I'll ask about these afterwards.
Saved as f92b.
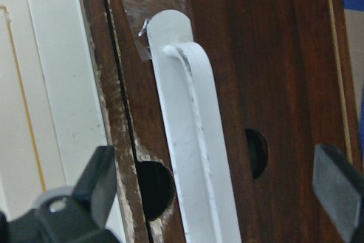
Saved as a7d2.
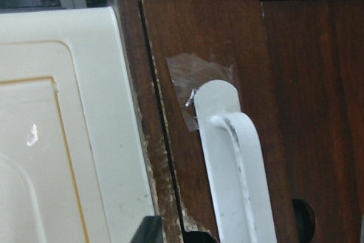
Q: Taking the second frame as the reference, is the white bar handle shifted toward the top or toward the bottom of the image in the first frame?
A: toward the top
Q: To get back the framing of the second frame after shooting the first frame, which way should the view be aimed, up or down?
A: up
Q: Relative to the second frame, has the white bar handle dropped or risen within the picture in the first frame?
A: risen
